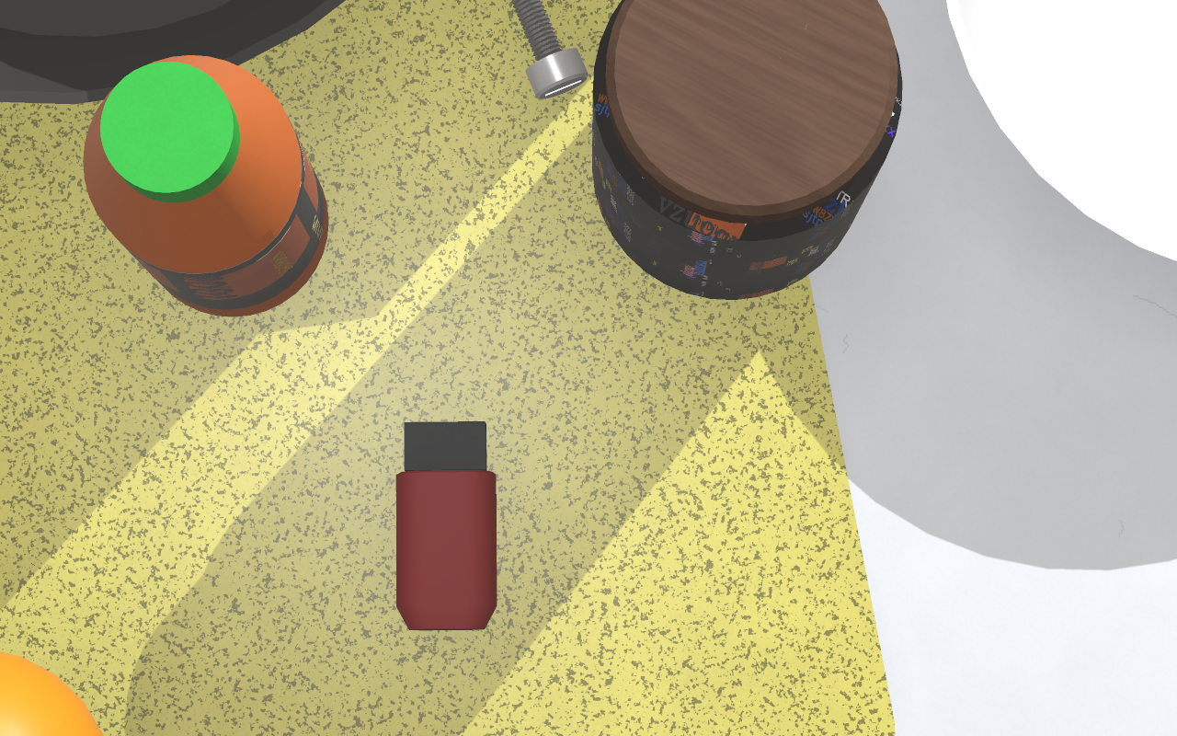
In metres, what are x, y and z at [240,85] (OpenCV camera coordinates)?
(-0.082, -0.066, 0.713)

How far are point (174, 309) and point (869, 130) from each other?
0.215 m

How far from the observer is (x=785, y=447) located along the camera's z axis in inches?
31.63

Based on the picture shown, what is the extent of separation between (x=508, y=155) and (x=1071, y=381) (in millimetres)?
162

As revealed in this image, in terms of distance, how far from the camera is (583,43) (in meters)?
0.816

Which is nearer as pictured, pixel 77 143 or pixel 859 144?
pixel 859 144

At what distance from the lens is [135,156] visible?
26.79 inches

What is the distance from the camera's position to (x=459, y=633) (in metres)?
0.798

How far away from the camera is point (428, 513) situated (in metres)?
0.786

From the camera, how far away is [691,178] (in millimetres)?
687

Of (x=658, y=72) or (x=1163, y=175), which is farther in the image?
(x=1163, y=175)

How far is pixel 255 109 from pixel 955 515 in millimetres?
222

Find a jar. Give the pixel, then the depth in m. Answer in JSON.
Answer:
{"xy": [740, 135], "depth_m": 0.688}

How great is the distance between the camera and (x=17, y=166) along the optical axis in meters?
0.812

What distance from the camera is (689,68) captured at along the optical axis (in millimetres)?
690

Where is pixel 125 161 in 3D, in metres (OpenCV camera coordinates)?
(-0.104, -0.046, 0.680)

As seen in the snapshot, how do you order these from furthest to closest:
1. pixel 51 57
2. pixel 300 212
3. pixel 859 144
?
1. pixel 51 57
2. pixel 300 212
3. pixel 859 144

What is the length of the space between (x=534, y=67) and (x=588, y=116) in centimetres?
2.2
